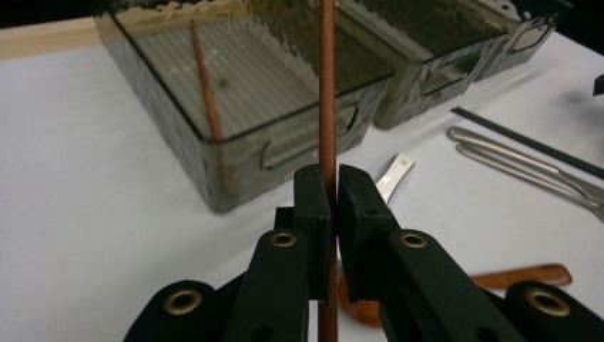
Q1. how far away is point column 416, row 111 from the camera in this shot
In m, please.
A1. 0.314 m

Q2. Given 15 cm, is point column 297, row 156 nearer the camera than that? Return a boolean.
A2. false

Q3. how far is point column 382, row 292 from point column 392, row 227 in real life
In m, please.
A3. 0.016 m

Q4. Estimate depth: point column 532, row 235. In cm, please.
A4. 25.4 cm

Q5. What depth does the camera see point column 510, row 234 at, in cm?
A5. 25.2 cm

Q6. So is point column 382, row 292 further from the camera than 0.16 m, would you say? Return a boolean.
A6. false

